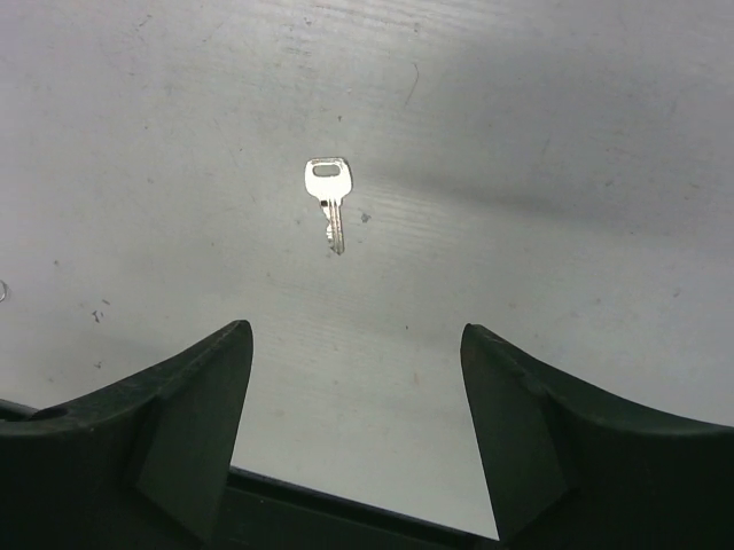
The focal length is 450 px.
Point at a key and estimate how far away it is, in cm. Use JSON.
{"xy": [327, 174], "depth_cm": 23.3}
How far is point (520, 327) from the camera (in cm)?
25.3
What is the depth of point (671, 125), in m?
0.198
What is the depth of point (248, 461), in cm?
34.0
